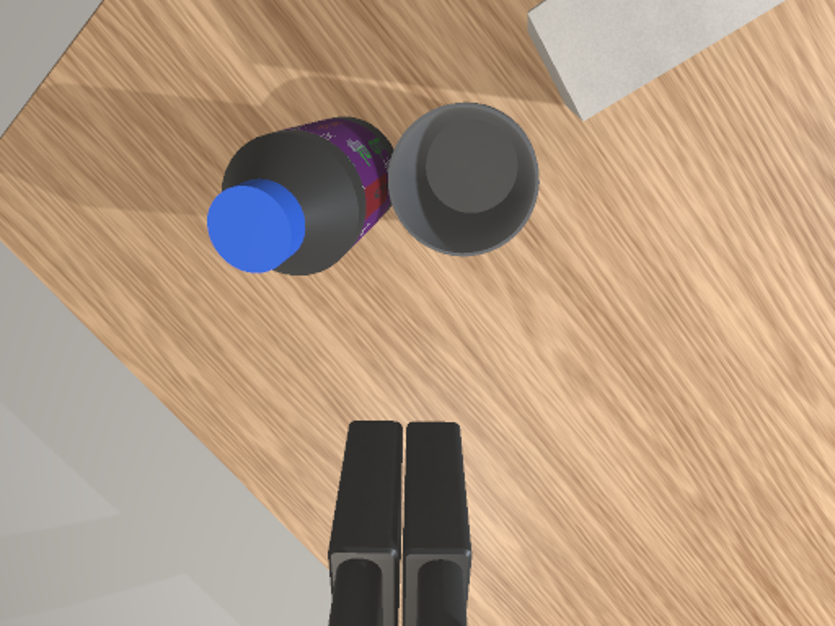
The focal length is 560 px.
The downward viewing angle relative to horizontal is 65 degrees.
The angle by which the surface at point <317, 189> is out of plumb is 34 degrees.
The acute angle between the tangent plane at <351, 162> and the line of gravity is 1 degree.
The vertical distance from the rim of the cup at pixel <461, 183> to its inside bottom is 1.7 in.
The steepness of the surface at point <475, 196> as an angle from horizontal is 0 degrees.
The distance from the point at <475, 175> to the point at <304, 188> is 4.2 in.
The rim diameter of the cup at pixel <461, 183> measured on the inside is 2.4 in.
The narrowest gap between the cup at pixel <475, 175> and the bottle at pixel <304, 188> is 0.2 in.
